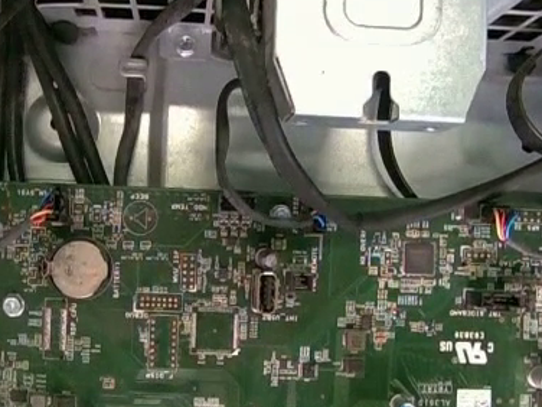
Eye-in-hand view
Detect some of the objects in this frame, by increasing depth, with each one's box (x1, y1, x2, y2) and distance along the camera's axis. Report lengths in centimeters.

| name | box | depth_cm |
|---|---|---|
| black cable | [22, 7, 92, 183] | 20.7 |
| black cable | [376, 128, 417, 199] | 21.2 |
| black cable | [215, 79, 313, 229] | 21.3 |
| black cable | [35, 10, 110, 185] | 21.3 |
| silver metal bracket | [120, 58, 148, 81] | 21.7 |
| black cable | [3, 22, 26, 182] | 21.9 |

